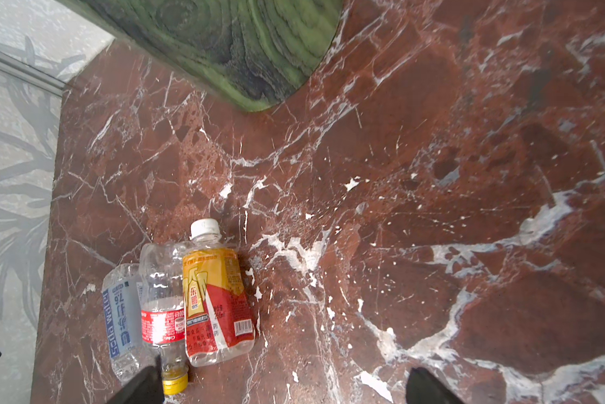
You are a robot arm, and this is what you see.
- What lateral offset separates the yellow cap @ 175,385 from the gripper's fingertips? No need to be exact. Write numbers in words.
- one hundred fifteen millimetres to the left
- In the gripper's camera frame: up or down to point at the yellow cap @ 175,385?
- down
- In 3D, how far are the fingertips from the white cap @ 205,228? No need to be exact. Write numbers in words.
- two hundred twenty millimetres
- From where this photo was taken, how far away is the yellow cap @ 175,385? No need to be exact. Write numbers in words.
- three hundred nine millimetres
